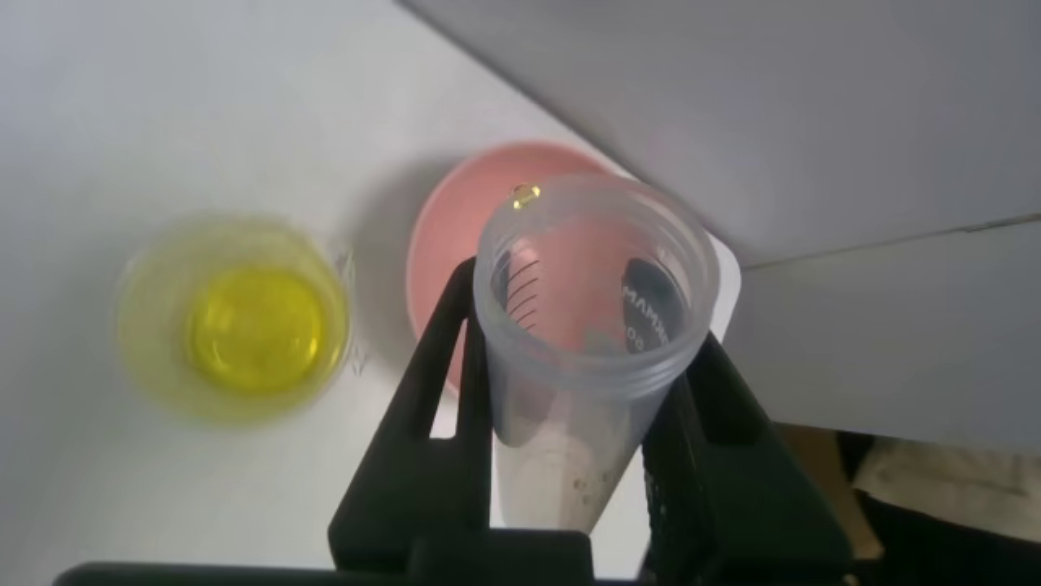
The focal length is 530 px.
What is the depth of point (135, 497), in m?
0.256
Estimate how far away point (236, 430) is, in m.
0.275
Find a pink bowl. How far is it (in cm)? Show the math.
Position in the image: (479, 184)
Opposite edges: (407, 276), (562, 145)
Size in the image = √((562 − 407)² + (276 − 145)²) = 203 px
Real size ≈ 11.0 cm
Depth = focal length × real size ÷ size in the image = 530 × 11.0 ÷ 203 = 28.7 cm
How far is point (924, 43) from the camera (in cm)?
21.9
